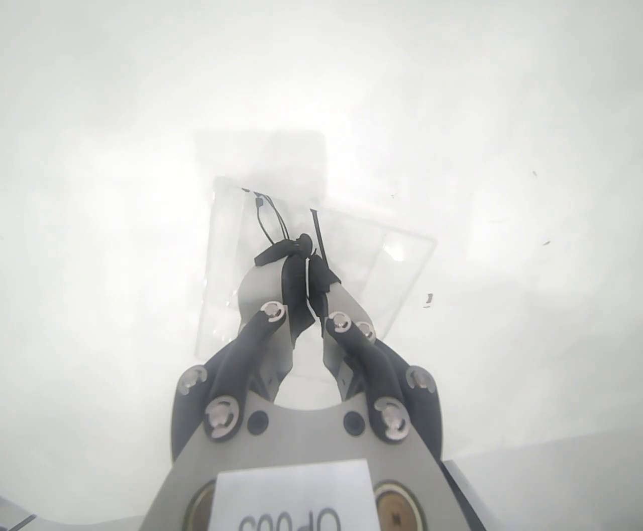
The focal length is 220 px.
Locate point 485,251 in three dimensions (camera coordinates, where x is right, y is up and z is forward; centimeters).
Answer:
(11.3, 0.8, 14.4)

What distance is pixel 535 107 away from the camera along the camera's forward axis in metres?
0.114

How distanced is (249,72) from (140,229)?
10.6cm

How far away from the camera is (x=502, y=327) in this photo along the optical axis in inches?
6.62

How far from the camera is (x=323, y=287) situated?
112 millimetres

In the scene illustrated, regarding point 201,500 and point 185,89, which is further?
point 185,89

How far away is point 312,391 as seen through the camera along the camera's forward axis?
7.66 inches

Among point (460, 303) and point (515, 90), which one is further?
point (460, 303)

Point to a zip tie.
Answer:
[319, 238]

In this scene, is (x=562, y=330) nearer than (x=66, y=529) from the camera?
Yes

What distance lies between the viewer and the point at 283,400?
0.200m

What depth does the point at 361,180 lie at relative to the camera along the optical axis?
126 mm

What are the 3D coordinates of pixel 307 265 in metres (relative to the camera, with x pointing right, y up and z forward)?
(-0.001, -0.001, 0.127)

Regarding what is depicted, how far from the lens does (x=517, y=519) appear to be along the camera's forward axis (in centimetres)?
29.7

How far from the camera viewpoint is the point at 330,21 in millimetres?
100

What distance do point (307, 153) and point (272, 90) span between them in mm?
33

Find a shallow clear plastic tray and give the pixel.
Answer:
(402, 266)

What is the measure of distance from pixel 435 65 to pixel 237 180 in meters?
0.113

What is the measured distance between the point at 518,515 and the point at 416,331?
361 millimetres
